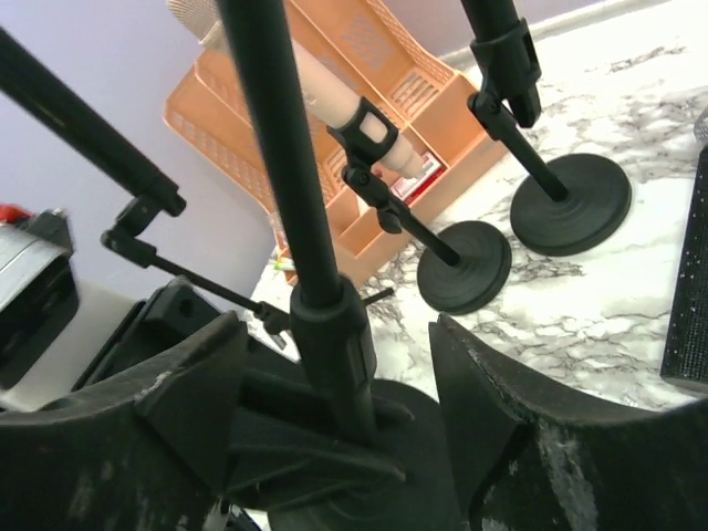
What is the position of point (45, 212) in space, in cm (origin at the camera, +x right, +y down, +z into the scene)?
(-11.0, -2.0, 15.1)

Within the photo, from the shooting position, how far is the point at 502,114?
0.341 meters

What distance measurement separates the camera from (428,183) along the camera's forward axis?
0.537 meters

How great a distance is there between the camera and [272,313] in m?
0.434

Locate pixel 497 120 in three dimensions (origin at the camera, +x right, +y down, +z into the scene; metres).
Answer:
(0.111, -0.118, 0.342)

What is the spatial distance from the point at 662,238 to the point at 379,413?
313 millimetres

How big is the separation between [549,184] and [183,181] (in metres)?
0.583

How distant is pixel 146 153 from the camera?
69.2 cm

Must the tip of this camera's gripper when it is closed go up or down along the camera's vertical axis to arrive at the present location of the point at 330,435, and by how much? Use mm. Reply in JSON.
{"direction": "down", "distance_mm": 49}

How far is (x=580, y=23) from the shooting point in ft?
1.759

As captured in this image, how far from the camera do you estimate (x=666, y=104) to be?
40.9cm

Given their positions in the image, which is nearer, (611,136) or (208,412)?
(208,412)

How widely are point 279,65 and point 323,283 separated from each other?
0.055 meters

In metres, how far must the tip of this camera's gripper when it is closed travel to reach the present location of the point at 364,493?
0.097

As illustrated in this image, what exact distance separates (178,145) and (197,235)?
0.153 meters

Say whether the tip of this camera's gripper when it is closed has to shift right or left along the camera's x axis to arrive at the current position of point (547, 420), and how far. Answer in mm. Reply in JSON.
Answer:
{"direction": "right", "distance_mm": 33}

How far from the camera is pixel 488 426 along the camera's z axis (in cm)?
8.6

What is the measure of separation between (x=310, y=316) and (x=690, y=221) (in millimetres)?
337

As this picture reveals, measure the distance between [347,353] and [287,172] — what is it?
62 mm

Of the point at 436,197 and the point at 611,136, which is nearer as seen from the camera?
the point at 611,136

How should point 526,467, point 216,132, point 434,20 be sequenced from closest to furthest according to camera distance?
1. point 526,467
2. point 434,20
3. point 216,132

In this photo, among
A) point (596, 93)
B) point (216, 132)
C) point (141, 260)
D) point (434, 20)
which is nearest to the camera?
point (141, 260)

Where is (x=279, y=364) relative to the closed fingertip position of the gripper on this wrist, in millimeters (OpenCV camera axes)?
(-29, 23, 43)

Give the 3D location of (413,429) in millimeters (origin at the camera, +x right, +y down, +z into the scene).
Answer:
(25, 72, 193)

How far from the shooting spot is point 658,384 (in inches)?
12.49

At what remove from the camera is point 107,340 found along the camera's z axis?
17.8cm
